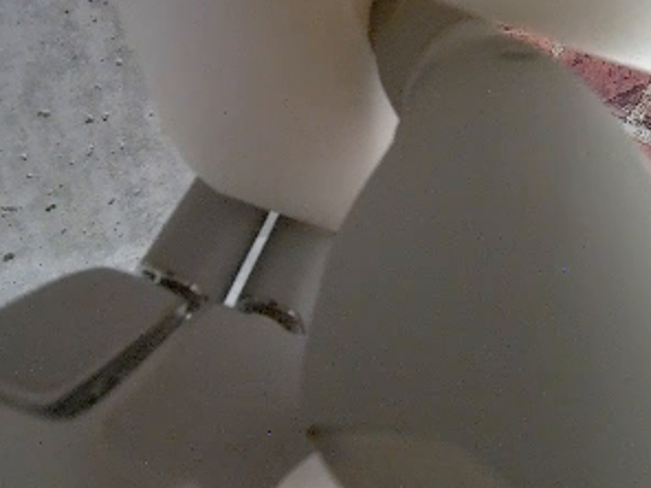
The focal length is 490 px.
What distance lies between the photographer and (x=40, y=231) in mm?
535

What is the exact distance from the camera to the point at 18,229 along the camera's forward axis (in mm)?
515

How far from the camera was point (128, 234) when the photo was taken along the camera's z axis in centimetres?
62.5

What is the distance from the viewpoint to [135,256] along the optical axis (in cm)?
65.0

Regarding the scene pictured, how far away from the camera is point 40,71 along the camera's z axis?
0.454 metres

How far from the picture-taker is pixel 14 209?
50.2 cm
